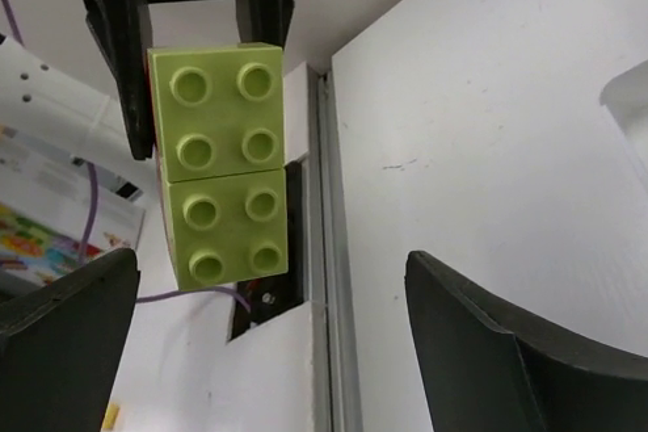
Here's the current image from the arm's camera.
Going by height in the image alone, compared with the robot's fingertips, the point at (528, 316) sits lower.
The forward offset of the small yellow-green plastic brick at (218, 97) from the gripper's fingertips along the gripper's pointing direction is 0.017 metres.
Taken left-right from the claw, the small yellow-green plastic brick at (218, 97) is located 0.012 metres left.
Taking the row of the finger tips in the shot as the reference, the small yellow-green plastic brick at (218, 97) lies above it.
